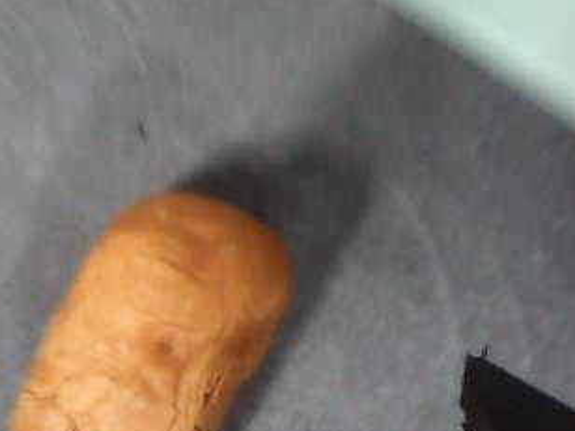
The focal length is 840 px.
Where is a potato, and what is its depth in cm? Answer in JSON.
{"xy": [150, 387], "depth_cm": 18.7}
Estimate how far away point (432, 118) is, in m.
0.219
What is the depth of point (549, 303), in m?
0.215
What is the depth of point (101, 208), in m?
0.236
